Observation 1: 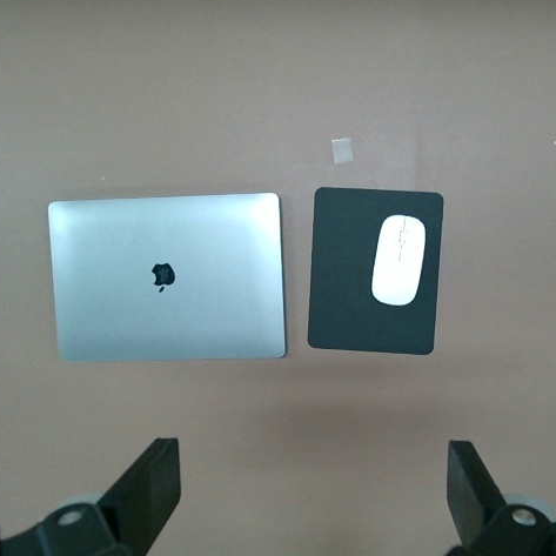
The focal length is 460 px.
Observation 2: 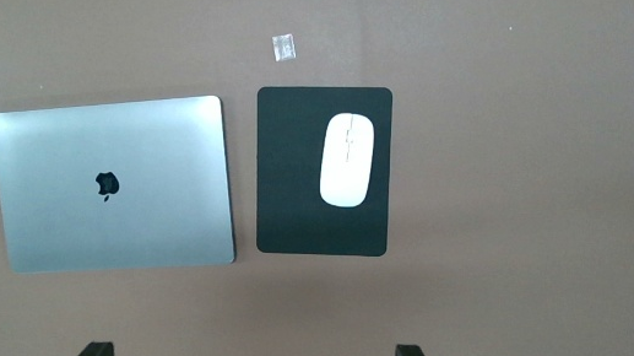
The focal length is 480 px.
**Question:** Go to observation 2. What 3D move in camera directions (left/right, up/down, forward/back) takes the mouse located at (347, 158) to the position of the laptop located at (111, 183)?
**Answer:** Left 299 mm, down 31 mm, forward 19 mm

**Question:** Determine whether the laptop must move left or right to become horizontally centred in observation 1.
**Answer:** Right

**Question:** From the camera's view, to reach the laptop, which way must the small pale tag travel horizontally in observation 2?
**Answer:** Left

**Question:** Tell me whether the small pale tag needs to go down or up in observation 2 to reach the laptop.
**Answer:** Down

